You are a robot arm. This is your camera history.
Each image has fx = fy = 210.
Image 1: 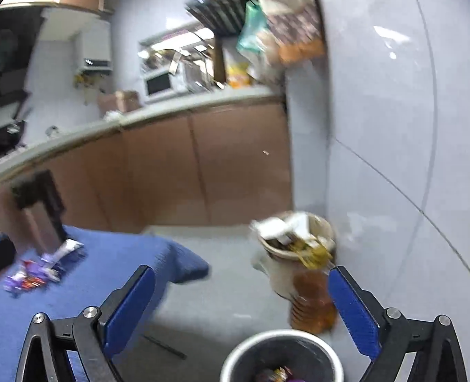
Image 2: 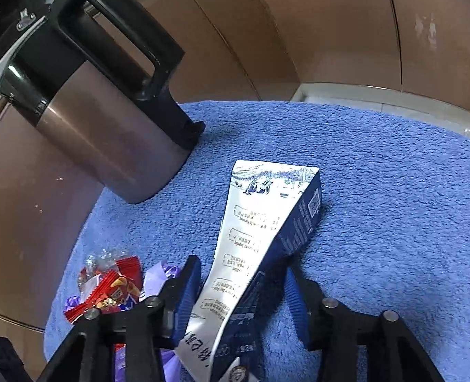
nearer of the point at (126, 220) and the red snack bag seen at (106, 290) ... The red snack bag seen at (106, 290)
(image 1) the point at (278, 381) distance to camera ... 38.3 cm
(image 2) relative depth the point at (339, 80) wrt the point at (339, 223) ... 58.7 cm
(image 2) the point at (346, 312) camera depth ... 6.2 cm
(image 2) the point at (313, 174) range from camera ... 9.5 cm
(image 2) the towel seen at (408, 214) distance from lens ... 9.4 cm
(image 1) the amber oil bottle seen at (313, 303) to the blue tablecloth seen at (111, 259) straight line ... 55.9 cm
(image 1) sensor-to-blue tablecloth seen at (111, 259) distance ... 41.0 cm
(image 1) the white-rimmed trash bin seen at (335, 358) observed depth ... 29.6 cm
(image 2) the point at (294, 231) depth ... 10.1 cm
